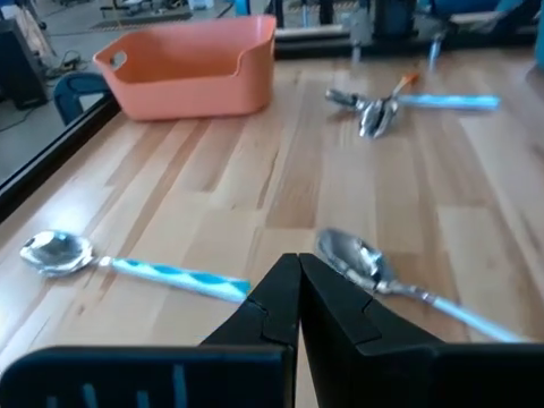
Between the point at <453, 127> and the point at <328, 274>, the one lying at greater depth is the point at <453, 127>.
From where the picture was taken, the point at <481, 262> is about 23 cm away.
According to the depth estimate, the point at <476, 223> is 26 cm from the camera.
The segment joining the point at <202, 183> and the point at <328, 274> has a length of 26 cm.
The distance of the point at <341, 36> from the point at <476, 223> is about 42 cm.
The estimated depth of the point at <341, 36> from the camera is 57 cm.
